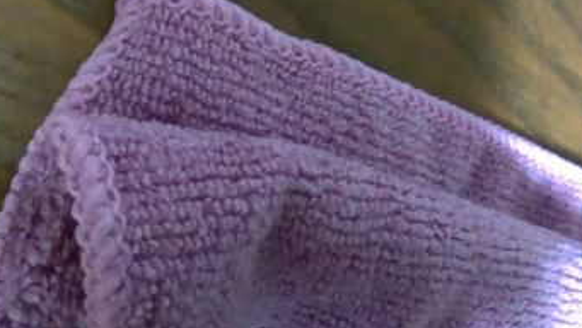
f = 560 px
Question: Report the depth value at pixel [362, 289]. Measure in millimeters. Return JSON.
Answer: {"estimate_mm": 92}

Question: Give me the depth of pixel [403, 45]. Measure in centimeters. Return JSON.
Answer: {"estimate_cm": 10.2}

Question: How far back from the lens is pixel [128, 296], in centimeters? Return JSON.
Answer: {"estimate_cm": 6.6}

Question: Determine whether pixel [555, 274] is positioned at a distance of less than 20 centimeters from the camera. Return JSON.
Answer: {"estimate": true}

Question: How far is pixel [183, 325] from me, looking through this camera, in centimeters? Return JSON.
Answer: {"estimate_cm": 7.1}

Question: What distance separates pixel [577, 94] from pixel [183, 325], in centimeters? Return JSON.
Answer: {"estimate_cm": 10.5}

